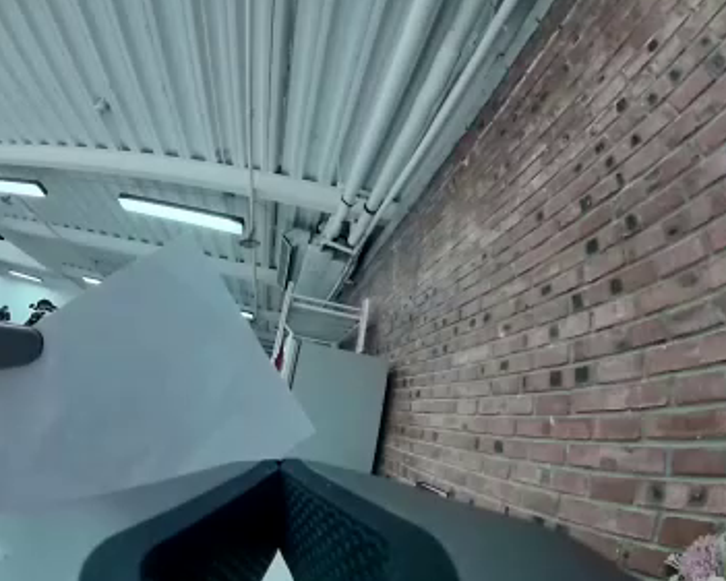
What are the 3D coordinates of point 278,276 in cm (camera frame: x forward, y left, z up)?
(360.8, 99.3, 17.9)

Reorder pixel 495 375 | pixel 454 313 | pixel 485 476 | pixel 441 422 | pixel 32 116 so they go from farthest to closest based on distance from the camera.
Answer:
pixel 32 116 > pixel 454 313 > pixel 441 422 > pixel 495 375 > pixel 485 476

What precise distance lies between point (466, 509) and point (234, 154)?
8.382 ft

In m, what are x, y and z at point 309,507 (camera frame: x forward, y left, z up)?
(0.082, 0.013, -0.066)

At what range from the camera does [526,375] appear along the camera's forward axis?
0.825 meters

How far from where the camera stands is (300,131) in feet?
6.404

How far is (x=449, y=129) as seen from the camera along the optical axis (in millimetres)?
1486

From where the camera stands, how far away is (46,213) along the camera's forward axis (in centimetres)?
274.9

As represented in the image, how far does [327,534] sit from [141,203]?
2895mm

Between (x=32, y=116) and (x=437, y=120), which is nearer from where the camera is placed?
(x=437, y=120)

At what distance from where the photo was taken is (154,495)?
0.206ft

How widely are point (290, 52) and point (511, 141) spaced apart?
1.263 metres

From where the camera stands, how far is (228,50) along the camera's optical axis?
1397 millimetres

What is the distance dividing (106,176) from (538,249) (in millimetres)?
3382

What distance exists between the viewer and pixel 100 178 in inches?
90.21

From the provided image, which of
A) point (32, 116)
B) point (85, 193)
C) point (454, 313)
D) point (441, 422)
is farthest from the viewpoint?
point (85, 193)

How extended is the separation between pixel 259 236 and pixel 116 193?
1.611 m

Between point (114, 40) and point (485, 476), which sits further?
point (114, 40)

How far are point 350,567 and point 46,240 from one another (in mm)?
5493

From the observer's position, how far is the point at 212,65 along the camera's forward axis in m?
1.483

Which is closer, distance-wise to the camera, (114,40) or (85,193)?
(114,40)

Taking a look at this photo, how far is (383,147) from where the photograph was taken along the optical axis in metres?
1.760

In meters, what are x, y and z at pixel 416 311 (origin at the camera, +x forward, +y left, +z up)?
(1.619, -0.274, -0.103)
